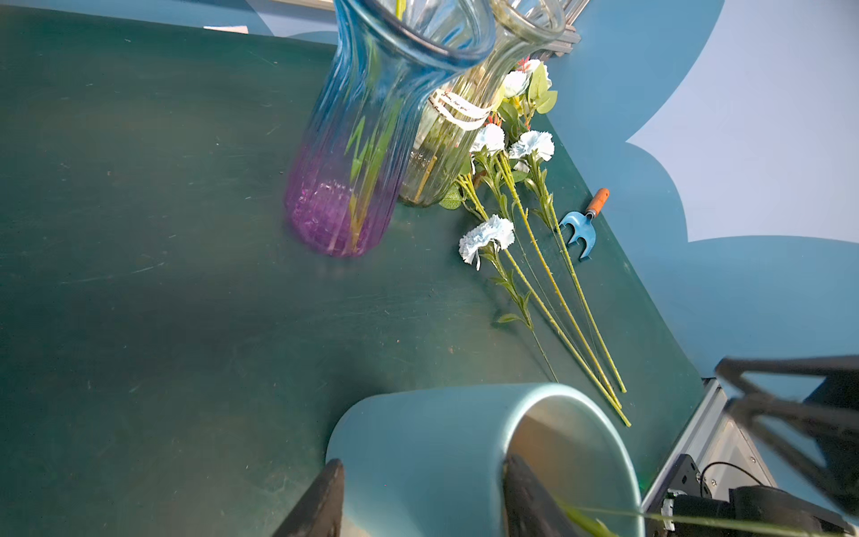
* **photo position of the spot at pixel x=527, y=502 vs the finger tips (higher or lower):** lower
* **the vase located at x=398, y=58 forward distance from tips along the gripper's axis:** 13 cm
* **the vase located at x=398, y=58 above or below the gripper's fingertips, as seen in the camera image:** above
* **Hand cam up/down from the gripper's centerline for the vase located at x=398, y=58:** up
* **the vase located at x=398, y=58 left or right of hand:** left
